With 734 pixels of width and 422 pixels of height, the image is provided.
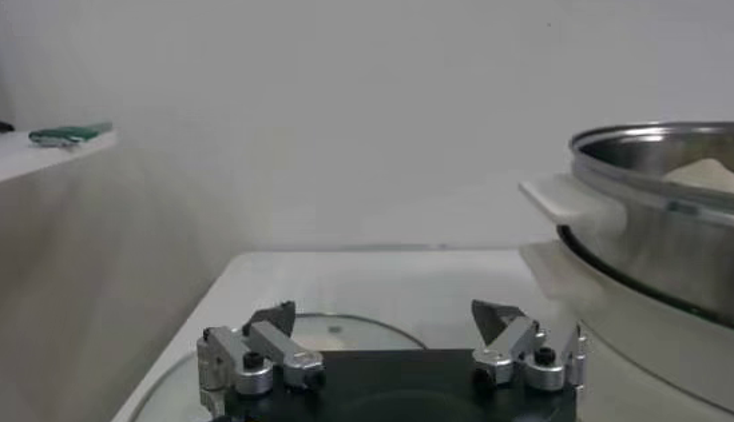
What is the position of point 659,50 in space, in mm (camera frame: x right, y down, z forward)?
(388, -213, 578)

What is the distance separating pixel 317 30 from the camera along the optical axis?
0.58 metres

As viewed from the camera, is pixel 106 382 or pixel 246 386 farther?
pixel 106 382

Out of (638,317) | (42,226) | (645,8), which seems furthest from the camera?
(42,226)

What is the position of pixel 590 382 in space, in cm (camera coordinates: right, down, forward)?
(16.7, 12.8, 32.9)

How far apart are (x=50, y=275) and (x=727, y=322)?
2.878 ft

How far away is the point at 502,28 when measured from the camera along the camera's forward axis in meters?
0.57

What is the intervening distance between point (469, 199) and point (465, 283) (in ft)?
0.46

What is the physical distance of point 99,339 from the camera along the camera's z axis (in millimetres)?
766

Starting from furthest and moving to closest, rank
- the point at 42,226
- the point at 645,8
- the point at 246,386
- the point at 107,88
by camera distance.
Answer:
the point at 42,226
the point at 107,88
the point at 645,8
the point at 246,386

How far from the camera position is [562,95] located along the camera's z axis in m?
0.60

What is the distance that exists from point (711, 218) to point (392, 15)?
0.46m

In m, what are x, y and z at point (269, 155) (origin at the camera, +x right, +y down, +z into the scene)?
(-0.144, -0.082, 0.646)

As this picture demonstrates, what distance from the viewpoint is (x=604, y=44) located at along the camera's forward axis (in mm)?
577

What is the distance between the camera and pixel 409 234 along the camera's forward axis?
0.68 m

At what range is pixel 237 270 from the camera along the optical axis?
2.081 feet

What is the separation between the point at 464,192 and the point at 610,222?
0.38 metres

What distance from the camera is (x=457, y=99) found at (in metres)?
0.61

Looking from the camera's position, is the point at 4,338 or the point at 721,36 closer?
the point at 721,36

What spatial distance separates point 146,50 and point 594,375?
0.65 m

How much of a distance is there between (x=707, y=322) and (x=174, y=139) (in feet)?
2.11

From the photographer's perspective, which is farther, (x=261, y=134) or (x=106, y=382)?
(x=106, y=382)

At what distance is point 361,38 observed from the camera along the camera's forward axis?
585mm
